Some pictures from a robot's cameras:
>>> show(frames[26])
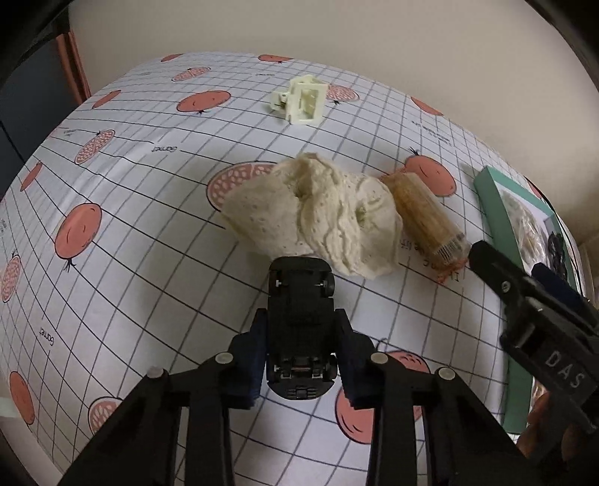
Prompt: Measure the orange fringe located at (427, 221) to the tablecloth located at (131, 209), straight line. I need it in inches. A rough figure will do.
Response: Close to 9 in.

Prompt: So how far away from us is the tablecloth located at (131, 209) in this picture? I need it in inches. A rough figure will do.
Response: It's roughly 6 in from the lens.

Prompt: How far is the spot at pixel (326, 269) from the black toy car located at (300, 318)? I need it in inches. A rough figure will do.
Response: That's roughly 1 in.

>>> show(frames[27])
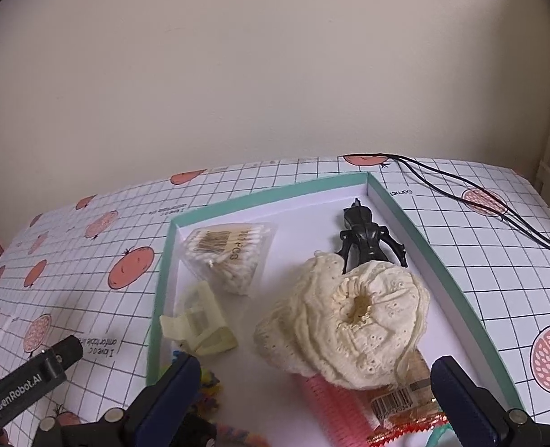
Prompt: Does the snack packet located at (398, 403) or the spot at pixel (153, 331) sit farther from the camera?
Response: the spot at pixel (153, 331)

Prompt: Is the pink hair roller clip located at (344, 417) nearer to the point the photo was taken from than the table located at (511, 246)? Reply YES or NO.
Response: YES

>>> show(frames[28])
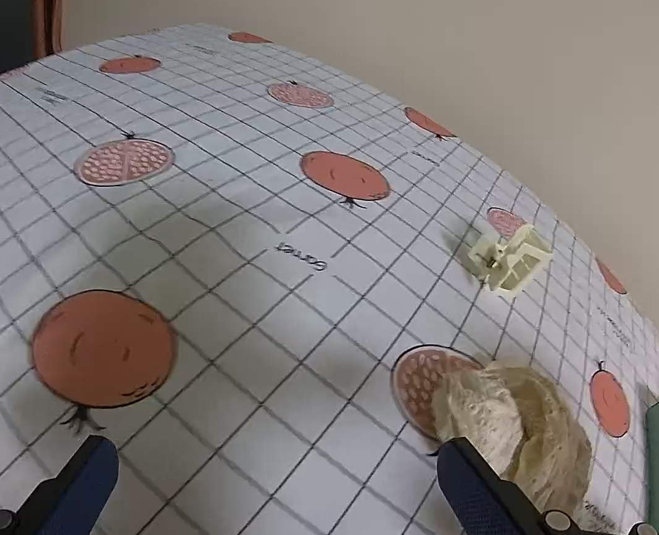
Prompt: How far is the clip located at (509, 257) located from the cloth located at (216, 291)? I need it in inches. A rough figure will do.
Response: Looks like 7 in.

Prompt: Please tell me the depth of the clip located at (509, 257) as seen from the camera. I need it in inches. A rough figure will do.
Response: It's 9 in away.

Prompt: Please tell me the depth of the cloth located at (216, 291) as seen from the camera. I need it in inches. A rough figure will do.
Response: Looks like 7 in.

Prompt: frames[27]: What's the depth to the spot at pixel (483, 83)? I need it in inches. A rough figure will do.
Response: It's about 12 in away.

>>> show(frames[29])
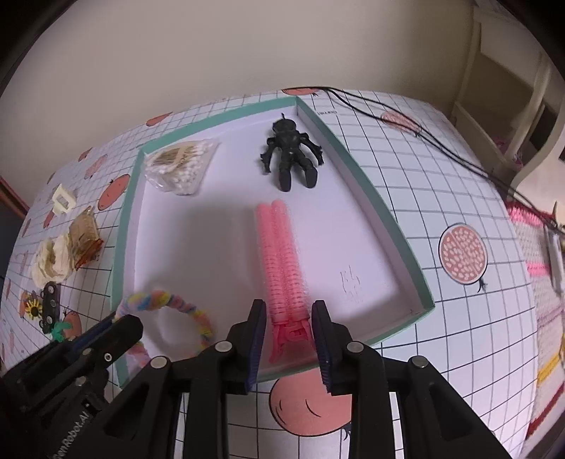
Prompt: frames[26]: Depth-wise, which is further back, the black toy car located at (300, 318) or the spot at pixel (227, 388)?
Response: Farther: the black toy car located at (300, 318)

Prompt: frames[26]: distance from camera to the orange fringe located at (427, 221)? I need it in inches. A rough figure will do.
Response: It's about 6 in away.

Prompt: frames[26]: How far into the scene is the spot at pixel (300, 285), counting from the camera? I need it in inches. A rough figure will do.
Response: 4 in or so.

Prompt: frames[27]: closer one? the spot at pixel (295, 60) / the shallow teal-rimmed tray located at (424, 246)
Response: The shallow teal-rimmed tray located at (424, 246), by the look of it.

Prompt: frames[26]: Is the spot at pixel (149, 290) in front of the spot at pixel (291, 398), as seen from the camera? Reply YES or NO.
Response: NO

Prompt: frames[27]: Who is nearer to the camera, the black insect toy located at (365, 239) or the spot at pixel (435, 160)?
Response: Should be the black insect toy located at (365, 239).

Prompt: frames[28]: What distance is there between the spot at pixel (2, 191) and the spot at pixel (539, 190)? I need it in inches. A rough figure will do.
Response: Somewhere around 21 in.

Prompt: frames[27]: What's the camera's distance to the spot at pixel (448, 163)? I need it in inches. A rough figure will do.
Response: 14 in or so.

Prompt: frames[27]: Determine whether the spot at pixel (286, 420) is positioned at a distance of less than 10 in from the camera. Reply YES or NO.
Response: YES

